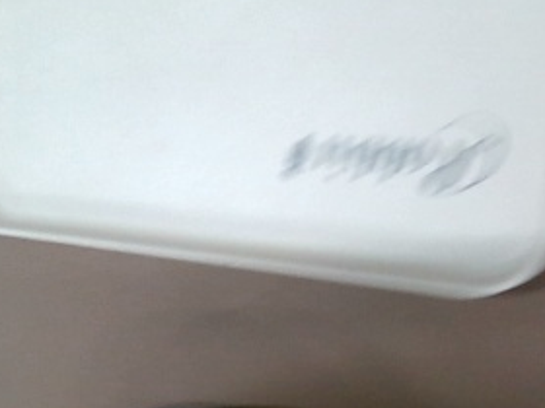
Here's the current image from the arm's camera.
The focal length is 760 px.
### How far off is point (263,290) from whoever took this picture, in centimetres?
approximately 31.7 cm

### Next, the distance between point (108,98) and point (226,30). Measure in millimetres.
approximately 68 mm

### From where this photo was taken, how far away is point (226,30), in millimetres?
approximately 317 mm

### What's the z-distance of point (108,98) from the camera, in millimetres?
approximately 353 mm

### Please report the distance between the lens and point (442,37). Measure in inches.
approximately 10.5 in

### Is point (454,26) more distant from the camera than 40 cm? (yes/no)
no

